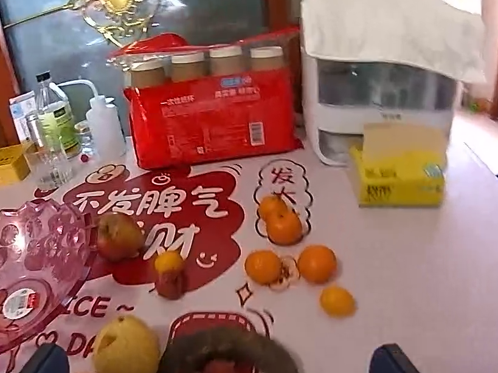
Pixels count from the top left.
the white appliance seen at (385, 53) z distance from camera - 0.43 metres
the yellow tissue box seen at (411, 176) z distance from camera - 0.47 metres
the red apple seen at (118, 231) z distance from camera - 0.45 metres
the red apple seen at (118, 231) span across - 0.06 metres
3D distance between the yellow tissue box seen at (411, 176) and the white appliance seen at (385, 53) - 0.18 metres
